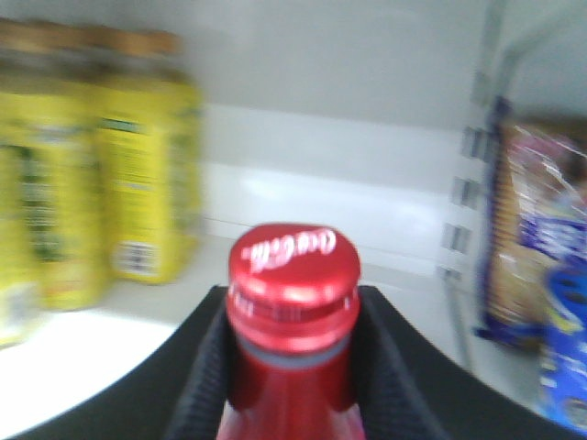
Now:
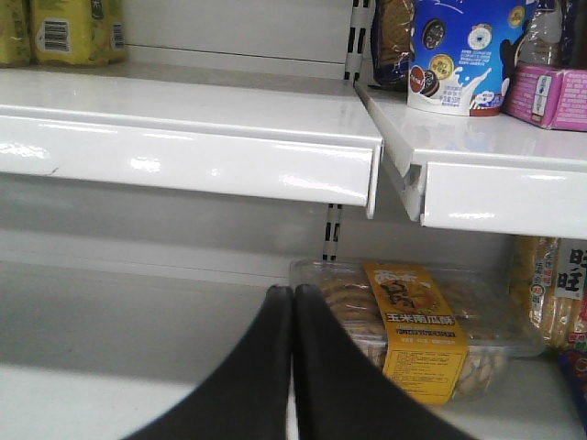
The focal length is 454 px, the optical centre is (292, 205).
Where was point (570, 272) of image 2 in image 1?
out of view
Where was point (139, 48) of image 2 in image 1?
[221, 223]
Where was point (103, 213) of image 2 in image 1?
hidden
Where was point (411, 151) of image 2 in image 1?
out of view
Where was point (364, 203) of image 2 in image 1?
out of view
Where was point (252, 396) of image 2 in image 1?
on the gripper
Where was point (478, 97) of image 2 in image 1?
out of view
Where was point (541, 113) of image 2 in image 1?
out of view
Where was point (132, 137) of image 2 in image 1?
out of view
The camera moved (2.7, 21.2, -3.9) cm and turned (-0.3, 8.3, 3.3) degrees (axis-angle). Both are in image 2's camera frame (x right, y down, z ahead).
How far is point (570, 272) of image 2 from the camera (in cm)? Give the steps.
Same point in image 1: out of view, so can't triangulate
Depth by eye ≈ 52.6 cm
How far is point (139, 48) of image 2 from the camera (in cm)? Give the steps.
Same point in image 1: (221, 223)
Lens distortion: small
Without the rotation = (221, 223) rotated by (0.3, -8.3, -3.3) degrees = (153, 227)
Disparity in y = 227 − 48 = 179 px
Pixels from centre = 227 − 205 = 22 px
Depth = (focal length × move down − pixels from centre × move ahead) / disparity = (454 × 21.2 − 22 × (-3.9)) / 179 = (9624.8 − (-85.8)) / 179 = 9710.6 / 179 = 54.2 cm
